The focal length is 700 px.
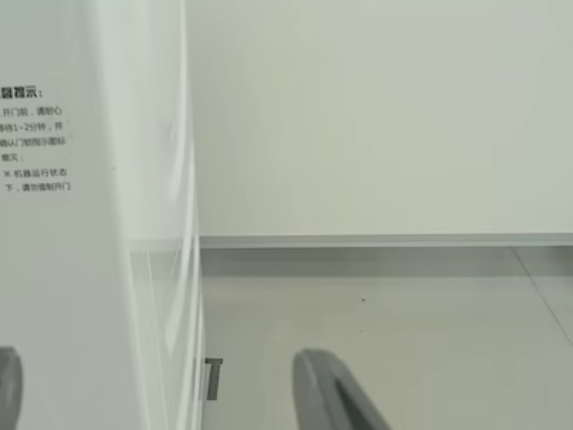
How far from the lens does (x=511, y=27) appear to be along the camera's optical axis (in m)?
0.884

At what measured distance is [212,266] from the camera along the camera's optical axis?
1.059 meters

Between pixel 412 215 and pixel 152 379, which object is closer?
pixel 152 379

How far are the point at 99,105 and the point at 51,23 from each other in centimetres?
3.5

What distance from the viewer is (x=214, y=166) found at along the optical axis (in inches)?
36.88

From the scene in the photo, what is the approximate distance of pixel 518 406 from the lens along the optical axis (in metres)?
0.807

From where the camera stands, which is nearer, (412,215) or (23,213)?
(23,213)

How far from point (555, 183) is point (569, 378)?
0.256 m

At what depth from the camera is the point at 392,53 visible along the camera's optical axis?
0.887 metres

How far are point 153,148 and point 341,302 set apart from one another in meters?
0.636

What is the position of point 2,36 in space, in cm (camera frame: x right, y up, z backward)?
(-10.4, 6.7, -25.3)

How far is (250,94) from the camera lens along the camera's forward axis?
2.942ft

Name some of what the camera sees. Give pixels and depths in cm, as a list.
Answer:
- wheeled white panel (429,7): 86.7 cm

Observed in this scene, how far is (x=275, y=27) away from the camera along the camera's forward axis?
863 millimetres

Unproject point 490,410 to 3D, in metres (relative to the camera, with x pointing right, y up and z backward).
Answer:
(0.215, -0.212, -0.795)

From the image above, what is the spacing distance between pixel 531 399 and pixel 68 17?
71.3 centimetres

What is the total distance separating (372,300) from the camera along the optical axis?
0.989 m

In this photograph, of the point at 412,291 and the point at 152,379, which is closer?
the point at 152,379
